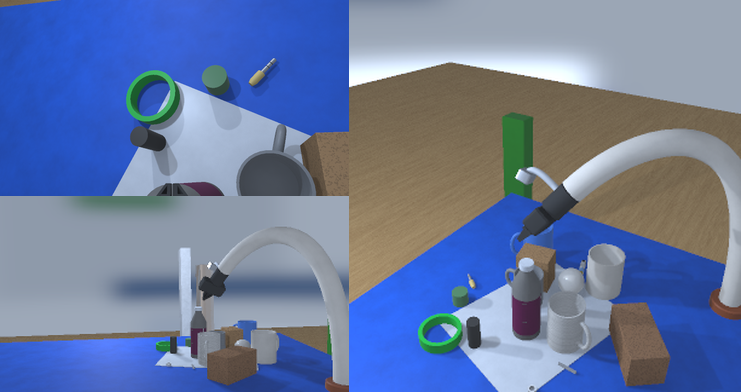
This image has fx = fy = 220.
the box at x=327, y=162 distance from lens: 19.6 cm
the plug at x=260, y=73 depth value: 32.9 cm
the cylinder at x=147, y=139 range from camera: 29.9 cm
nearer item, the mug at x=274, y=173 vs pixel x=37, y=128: the mug at x=274, y=173
